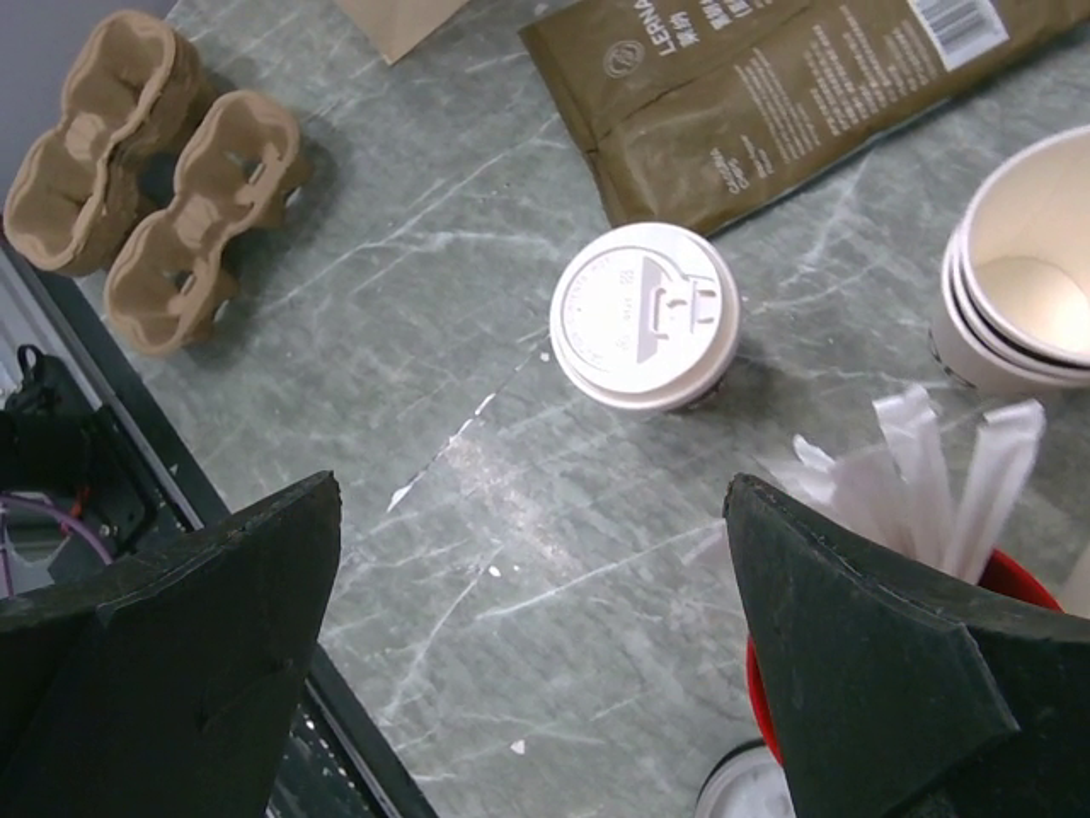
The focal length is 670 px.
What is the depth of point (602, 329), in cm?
30.9
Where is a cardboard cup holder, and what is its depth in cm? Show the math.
Pixel: (240, 169)
Endpoints: (133, 347), (282, 106)
Size in pixels = √((282 - 133)² + (347 - 106)²) = 283 px
Actual size ≈ 21.4 cm
Distance from the camera = focal length · actual size / size in pixels = 670 · 21.4 / 283 = 50.7 cm
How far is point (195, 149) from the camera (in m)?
0.515
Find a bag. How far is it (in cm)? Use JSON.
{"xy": [702, 106], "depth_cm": 39.6}
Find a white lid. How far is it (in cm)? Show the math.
Pixel: (644, 316)
Endpoints: (550, 316), (738, 316)
Size in pixels = 738 - 550 = 188 px
Actual size ≈ 8.5 cm
Distance from the camera = focal length · actual size / size in pixels = 670 · 8.5 / 188 = 30.3 cm
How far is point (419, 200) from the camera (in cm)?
49.2
